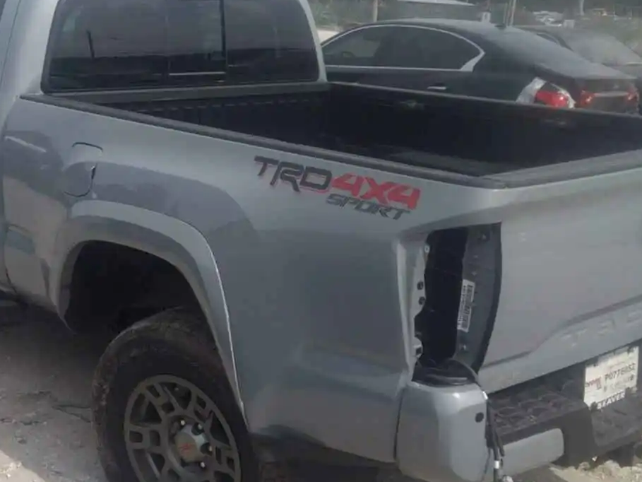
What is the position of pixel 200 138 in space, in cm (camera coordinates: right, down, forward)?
(-38, -32, 316)

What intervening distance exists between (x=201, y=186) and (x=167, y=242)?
0.74ft

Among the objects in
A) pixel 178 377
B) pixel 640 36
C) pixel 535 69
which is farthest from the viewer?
pixel 640 36

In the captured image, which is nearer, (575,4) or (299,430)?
(299,430)

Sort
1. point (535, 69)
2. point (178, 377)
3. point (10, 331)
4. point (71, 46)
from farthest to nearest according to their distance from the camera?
1. point (535, 69)
2. point (10, 331)
3. point (71, 46)
4. point (178, 377)

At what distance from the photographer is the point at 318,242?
2752 millimetres

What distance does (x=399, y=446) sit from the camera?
2671 mm

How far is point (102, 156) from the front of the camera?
345cm

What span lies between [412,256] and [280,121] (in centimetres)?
237

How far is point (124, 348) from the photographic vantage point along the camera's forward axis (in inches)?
135

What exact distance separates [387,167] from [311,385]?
0.65 meters

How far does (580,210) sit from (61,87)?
2.17 m

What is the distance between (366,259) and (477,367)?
0.42 meters

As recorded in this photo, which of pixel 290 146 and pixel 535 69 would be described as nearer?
pixel 290 146

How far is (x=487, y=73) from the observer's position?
9.20 metres

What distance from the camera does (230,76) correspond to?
4632 millimetres

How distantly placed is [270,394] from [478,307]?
2.21ft

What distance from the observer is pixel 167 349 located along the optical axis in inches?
129

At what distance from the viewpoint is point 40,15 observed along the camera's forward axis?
12.9 feet

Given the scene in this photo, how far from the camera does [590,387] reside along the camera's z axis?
10.1 feet

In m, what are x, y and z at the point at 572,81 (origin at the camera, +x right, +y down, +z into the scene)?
(2.24, -1.42, 9.21)

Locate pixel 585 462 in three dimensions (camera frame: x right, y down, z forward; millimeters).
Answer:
(858, 720, 3302)
